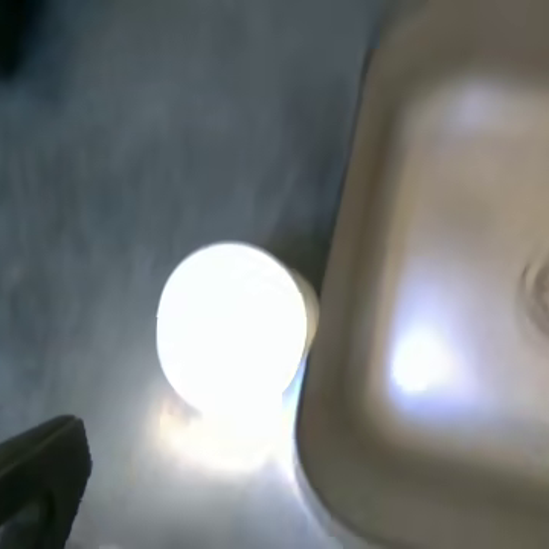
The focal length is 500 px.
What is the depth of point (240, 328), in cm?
23.0
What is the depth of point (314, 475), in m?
0.314
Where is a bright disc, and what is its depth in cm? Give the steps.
Location: (231, 330)
Edges: (192, 407), (269, 253)
Size in the image = √((269 − 192)² + (407 − 253)²) = 172 px
Actual size ≈ 8.2 cm
Depth = focal length × actual size / size in the image = 500 × 8.2 / 172 = 23.8 cm
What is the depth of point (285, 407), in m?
0.317
